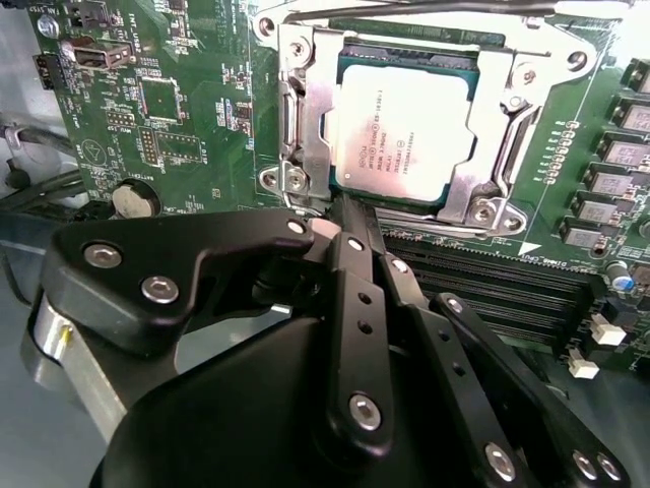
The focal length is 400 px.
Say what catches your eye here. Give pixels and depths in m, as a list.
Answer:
- cpu [405,133]: 0.133 m
- green motherboard [174,102]: 0.157 m

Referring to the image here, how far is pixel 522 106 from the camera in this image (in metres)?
0.123

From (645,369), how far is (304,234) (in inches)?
6.48

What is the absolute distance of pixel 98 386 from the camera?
66mm

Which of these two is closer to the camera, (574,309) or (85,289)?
(85,289)

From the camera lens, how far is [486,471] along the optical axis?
0.209 ft

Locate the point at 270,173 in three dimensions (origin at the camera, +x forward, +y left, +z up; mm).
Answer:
(162, 21, 27)

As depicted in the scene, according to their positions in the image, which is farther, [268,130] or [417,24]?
[268,130]

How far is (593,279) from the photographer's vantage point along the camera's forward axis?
0.150m

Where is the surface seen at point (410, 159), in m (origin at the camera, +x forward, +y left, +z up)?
(0.137, -0.030, 0.028)

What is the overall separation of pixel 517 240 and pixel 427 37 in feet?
0.267

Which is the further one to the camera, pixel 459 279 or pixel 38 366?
pixel 459 279

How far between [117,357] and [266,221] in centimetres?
5.5

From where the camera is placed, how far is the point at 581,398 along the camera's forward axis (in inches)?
6.55

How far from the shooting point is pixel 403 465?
0.222 ft

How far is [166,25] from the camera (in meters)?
0.140

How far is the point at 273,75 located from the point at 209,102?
0.029 meters

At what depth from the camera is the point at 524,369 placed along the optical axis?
10.3 centimetres
